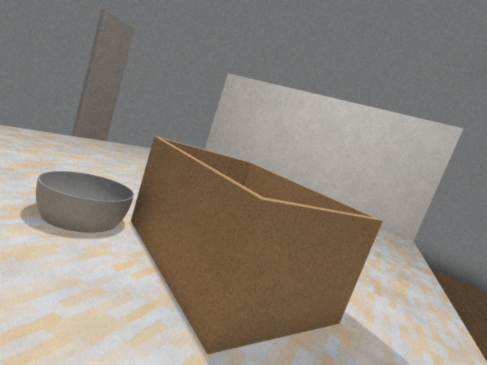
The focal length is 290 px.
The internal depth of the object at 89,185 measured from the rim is 36 millimetres.
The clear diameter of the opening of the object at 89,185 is 107 millimetres.
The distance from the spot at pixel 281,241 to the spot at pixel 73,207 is 237 millimetres.
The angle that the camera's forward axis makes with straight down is 82°.
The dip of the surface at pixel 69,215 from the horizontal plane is 78°.
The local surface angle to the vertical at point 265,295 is 0°.
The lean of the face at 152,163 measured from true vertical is 0°.
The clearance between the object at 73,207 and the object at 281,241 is 9 millimetres.
